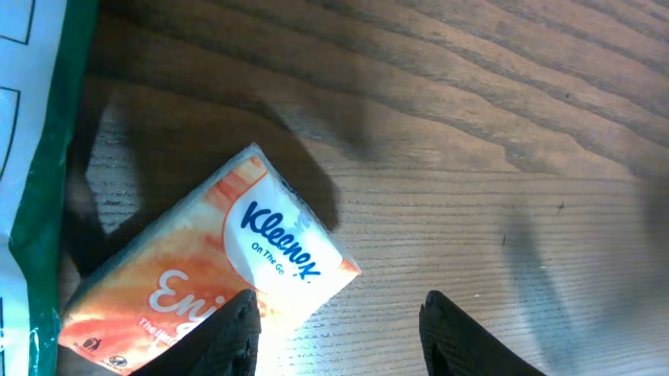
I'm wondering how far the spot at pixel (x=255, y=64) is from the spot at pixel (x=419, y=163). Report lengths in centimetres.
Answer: Around 7.4 centimetres, point to point.
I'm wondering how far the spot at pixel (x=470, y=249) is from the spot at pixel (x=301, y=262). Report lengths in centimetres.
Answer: Around 10.1 centimetres, point to point.
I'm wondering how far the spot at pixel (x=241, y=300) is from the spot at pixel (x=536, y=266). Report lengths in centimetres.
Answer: Around 16.7 centimetres, point to point.
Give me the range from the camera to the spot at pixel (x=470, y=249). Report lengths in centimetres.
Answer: It's 16.4 centimetres away.
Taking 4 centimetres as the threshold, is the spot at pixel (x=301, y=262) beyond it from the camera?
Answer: Yes.
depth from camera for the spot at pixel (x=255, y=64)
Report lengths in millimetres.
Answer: Around 107 millimetres.
